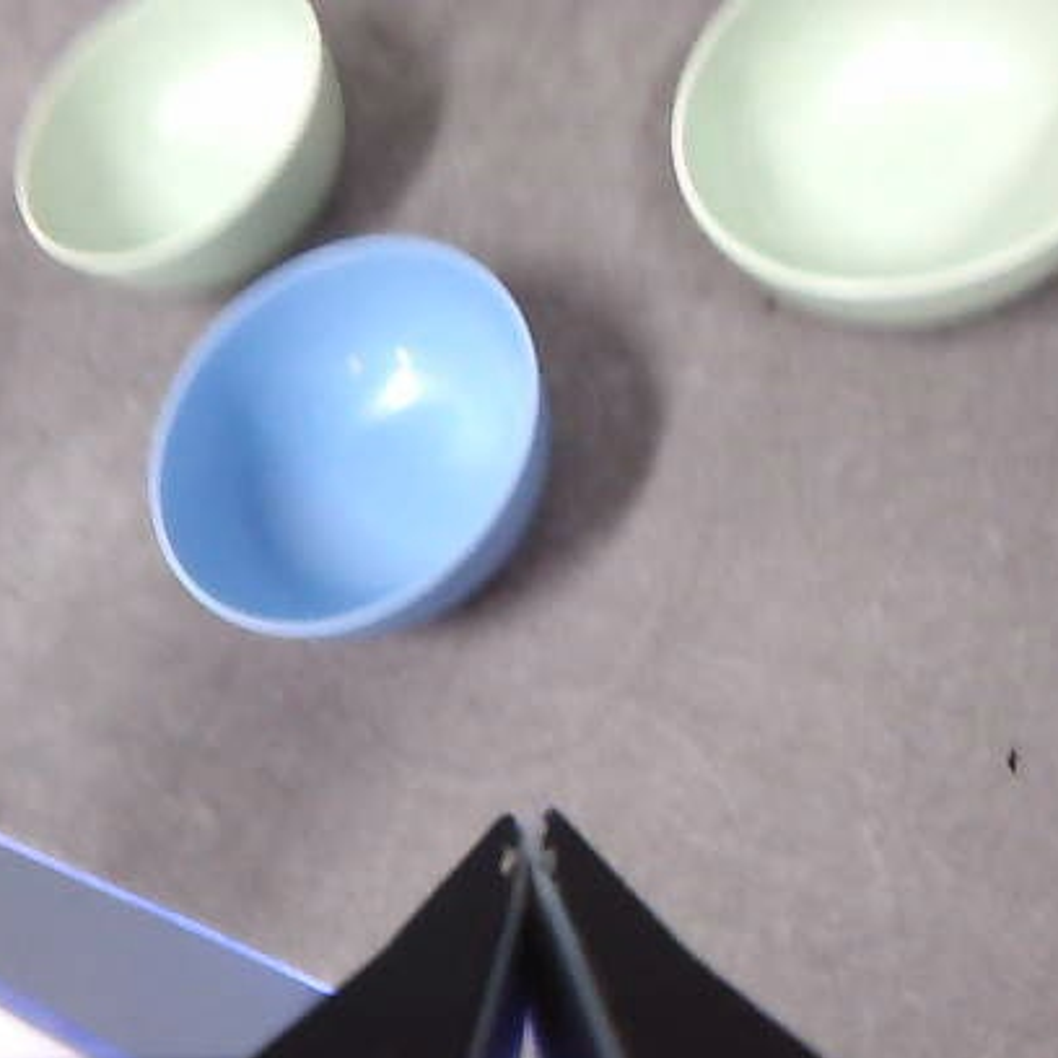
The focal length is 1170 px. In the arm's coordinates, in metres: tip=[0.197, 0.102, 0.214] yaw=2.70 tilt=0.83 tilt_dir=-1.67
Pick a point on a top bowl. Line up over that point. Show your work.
Top bowl: at (180, 149)
Where the gripper would land: (782, 1003)
Offset right in the image ≈ -0.223 m
Offset up in the image ≈ 0.344 m
Image right, in the arm's axes = (cos(yaw), sin(yaw)) = (cos(2.70), sin(2.70)) = (-0.904, 0.427)
Image up, in the arm's axes = (-sin(yaw), cos(yaw)) = (-0.427, -0.904)
Move = offset right · image right + offset up · image up = -0.223 · (-0.904, 0.427) + 0.344 · (-0.427, -0.904) = (0.055, -0.406) m
New position = tip + move = (0.197, 0.102) + (0.055, -0.406) = (0.252, -0.304) m
Length of the move = √(0.055² + (-0.406)²) = 0.410 m
Lined up before the move (within 0.02 m)? 0.410 ≥ 0.02, so no
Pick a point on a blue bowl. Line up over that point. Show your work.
Blue bowl: at (346, 473)
Where the gripper would land: (782, 1003)
Offset right in the image ≈ -0.143 m
Offset up in the image ≈ 0.185 m
Image right, in the arm's axes = (cos(yaw), sin(yaw)) = (cos(2.70), sin(2.70)) = (-0.904, 0.427)
Image up, in the arm's axes = (-sin(yaw), cos(yaw)) = (-0.427, -0.904)
Move = offset right · image right + offset up · image up = -0.143 · (-0.904, 0.427) + 0.185 · (-0.427, -0.904) = (0.050, -0.228) m
New position = tip + move = (0.197, 0.102) + (0.050, -0.228) = (0.247, -0.126) m
Length of the move = √(0.050² + (-0.228)²) = 0.233 m
Lined up before the move (within 0.02 m)? 0.233 ≥ 0.02, so no
